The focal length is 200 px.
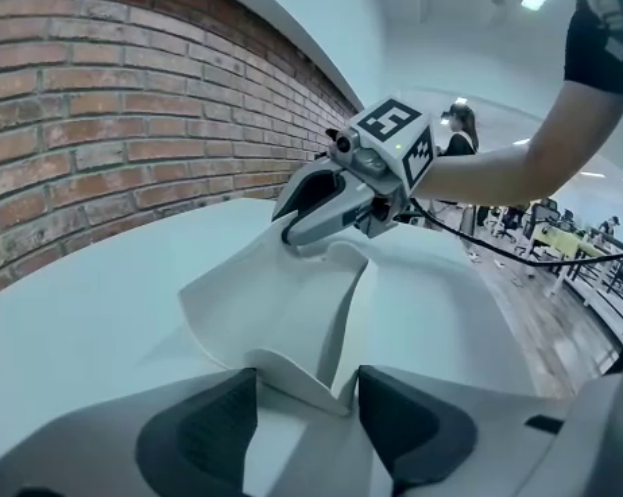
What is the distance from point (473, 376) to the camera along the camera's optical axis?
0.341ft

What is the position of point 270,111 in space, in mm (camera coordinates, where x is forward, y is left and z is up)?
(783, 169, 589)

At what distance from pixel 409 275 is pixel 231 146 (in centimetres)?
69.6

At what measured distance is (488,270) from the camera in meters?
1.780

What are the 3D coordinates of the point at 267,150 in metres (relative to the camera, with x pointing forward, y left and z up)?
(0.835, 0.185, 0.429)

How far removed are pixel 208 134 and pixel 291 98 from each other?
0.548 metres

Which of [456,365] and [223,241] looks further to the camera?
[223,241]

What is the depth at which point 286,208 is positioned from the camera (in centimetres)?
22.5

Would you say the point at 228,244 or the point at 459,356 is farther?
the point at 228,244

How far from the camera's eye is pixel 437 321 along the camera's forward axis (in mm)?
160

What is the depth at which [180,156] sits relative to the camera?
19.25 inches

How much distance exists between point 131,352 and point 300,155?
1147mm

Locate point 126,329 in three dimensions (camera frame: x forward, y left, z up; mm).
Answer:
(121, 152, -62)

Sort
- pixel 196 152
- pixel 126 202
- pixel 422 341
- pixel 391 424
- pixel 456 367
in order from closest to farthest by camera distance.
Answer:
1. pixel 391 424
2. pixel 456 367
3. pixel 422 341
4. pixel 126 202
5. pixel 196 152

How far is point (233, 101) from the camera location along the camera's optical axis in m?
0.603

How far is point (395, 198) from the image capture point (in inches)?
8.12

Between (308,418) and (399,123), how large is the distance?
0.252 metres

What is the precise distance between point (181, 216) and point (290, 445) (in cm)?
49.0

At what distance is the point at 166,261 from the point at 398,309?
0.906 ft

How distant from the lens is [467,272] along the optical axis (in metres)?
0.254

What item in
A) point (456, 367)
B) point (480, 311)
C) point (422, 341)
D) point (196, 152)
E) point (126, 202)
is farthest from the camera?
point (196, 152)

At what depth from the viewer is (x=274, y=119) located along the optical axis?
0.819 meters

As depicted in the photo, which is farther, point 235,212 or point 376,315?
point 235,212
